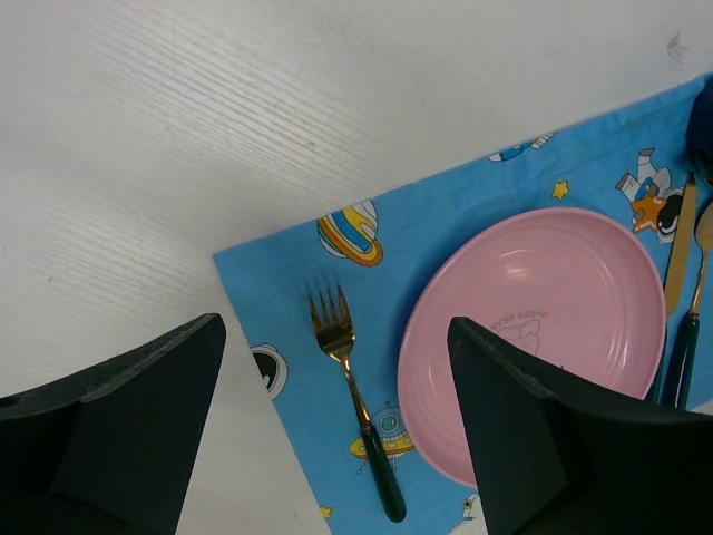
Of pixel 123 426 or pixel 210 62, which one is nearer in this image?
pixel 123 426

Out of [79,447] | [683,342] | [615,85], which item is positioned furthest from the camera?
[683,342]

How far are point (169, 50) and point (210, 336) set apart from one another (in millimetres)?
160

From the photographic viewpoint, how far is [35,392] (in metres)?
0.08

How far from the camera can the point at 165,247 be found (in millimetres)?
237

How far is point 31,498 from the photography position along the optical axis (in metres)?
0.06

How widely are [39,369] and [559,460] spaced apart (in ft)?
0.87

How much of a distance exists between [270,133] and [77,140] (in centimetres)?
9.6

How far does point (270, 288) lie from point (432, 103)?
0.472 feet

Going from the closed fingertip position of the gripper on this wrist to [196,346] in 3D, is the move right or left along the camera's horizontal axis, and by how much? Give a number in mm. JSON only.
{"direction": "left", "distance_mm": 40}

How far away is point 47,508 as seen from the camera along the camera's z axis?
6.7 cm

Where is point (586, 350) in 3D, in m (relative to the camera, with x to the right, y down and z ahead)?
(0.171, 0.056, 0.316)

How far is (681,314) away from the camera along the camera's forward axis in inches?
13.21

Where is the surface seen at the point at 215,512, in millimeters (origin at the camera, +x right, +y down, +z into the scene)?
(-89, 155, 282)

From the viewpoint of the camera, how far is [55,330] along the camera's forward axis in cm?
23.3

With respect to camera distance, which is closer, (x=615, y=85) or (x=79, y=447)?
(x=79, y=447)

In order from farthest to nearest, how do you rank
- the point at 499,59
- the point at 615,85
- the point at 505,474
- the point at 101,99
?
the point at 615,85 → the point at 499,59 → the point at 101,99 → the point at 505,474

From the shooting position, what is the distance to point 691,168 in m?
0.31

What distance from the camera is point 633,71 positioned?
0.28m

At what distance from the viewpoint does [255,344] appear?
26.1 centimetres

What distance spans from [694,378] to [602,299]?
5.35 inches

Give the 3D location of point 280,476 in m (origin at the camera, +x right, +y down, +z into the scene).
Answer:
(-0.048, 0.134, 0.287)

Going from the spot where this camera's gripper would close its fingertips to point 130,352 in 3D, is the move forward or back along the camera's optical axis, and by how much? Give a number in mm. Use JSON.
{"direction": "back", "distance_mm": 44}

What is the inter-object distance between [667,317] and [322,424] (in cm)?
27.4

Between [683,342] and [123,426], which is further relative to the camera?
[683,342]

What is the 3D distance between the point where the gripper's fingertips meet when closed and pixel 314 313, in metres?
0.12

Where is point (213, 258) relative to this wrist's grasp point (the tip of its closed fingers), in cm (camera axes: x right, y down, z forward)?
(-7.2, -2.6, 9.4)
